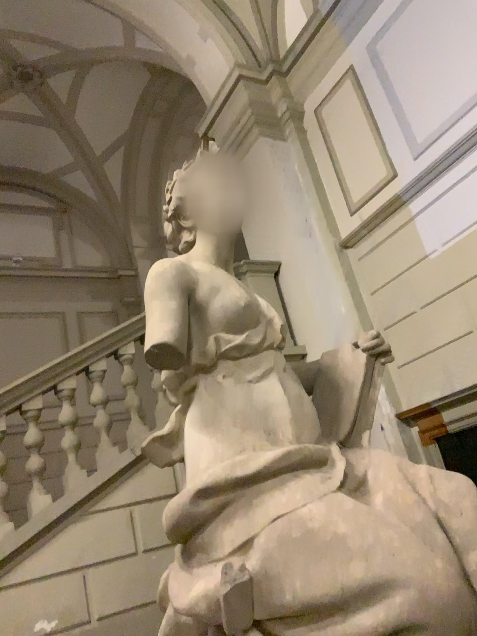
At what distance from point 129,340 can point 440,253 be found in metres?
2.47

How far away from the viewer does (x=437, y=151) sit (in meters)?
4.02

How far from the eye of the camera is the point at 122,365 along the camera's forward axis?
3.98 metres

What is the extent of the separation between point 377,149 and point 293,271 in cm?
128

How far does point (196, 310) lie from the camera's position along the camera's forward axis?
229cm

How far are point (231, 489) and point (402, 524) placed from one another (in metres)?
0.59

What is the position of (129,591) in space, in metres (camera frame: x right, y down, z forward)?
(-0.65, 1.69, 3.21)

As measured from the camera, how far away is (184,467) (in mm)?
2057

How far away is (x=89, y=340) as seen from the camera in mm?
3877

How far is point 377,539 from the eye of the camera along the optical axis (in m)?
1.65

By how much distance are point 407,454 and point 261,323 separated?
2502mm

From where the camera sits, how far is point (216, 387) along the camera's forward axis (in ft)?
7.29

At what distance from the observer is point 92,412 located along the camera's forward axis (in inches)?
147

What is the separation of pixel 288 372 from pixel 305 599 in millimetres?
970

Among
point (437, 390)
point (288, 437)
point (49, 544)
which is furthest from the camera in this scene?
point (437, 390)

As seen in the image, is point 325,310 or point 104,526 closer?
point 104,526

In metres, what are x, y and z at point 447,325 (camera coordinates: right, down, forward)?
(1.56, 0.10, 3.94)

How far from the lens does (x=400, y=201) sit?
4.34 meters

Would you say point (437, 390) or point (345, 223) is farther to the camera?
point (345, 223)

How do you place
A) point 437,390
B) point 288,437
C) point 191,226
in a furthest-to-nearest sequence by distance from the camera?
point 437,390
point 191,226
point 288,437

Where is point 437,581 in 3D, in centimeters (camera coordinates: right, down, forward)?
(59, 80, 157)

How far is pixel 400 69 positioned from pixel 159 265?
3.16m

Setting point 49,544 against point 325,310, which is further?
point 325,310
